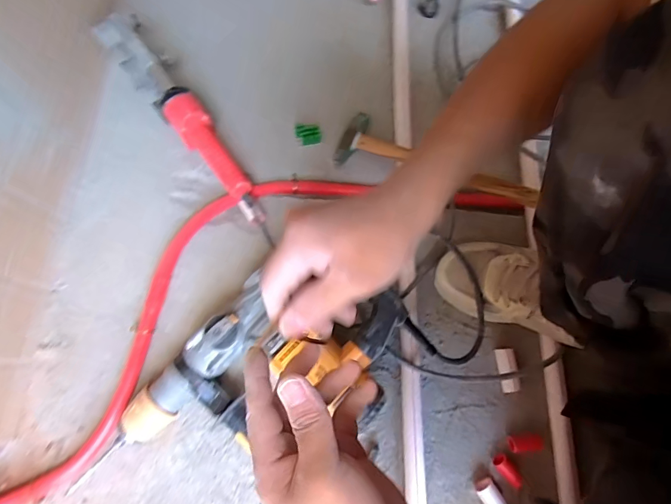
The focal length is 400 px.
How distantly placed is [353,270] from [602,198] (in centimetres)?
14.3

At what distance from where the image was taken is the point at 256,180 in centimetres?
63.5

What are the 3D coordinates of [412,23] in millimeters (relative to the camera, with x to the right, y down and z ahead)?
(146, -432, 748)

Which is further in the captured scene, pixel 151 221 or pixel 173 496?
pixel 151 221

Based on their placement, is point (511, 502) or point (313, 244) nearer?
point (313, 244)

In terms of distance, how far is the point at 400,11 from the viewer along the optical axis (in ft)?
2.422

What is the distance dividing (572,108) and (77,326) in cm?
62.4

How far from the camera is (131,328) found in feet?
1.796

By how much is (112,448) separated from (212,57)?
0.849 metres

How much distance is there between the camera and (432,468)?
1.711 ft

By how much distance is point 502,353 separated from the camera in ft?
1.804

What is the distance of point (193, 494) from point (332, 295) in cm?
40.8

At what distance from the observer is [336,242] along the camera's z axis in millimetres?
257

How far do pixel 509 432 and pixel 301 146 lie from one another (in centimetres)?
51.9

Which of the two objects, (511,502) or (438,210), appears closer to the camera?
(438,210)

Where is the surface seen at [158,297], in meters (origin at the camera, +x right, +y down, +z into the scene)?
(-0.248, 0.064, 0.554)

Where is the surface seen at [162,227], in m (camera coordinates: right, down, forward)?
(-0.264, -0.038, 0.602)

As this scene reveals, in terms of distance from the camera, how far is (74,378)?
1.764 ft

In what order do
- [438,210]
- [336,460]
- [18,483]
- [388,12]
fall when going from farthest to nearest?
[388,12] → [18,483] → [438,210] → [336,460]

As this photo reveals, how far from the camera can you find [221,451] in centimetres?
51.9

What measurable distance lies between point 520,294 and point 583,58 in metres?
0.313

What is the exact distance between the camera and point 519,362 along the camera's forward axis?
55.6 cm

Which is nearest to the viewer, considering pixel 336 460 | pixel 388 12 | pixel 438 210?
pixel 336 460
